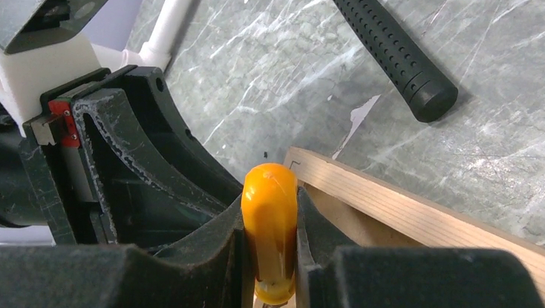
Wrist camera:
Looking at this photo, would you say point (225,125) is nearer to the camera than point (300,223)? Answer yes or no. no
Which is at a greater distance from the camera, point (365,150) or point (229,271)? point (365,150)
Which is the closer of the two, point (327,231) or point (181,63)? point (327,231)
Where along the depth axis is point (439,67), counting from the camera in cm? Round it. 15
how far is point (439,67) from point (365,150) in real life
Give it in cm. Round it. 5
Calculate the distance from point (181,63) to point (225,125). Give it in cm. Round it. 14
